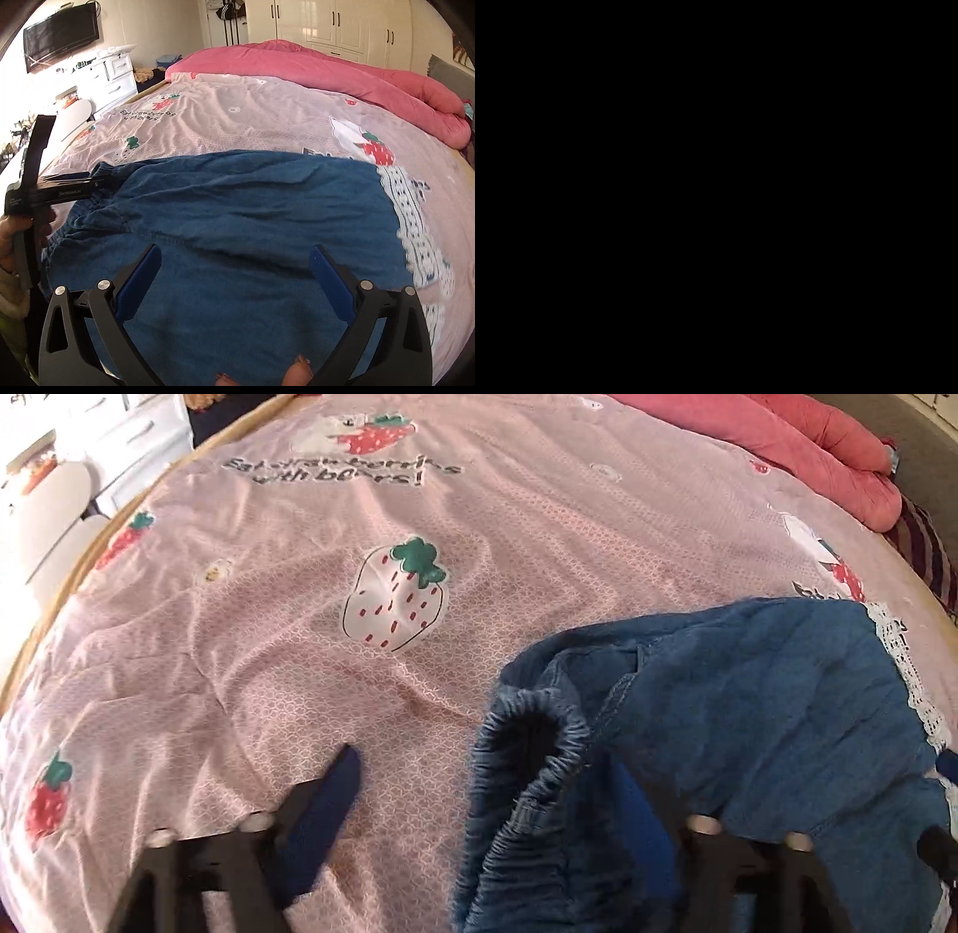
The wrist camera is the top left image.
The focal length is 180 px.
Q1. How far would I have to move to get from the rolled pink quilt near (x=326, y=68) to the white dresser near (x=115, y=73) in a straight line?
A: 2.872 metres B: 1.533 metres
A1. B

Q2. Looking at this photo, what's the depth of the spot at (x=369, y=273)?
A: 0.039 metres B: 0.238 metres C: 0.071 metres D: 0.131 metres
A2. D

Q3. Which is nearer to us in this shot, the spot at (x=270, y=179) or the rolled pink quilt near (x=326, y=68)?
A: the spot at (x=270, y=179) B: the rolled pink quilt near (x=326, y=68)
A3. A

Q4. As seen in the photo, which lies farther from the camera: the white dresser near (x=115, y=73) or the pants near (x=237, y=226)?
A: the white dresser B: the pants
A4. A

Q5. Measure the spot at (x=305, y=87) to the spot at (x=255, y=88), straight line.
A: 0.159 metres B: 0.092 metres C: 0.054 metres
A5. A

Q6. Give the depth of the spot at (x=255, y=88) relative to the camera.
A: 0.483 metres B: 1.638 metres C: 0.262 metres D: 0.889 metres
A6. A

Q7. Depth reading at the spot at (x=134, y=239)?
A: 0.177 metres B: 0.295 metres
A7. A

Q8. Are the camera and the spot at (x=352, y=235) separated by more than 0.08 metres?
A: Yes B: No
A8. A

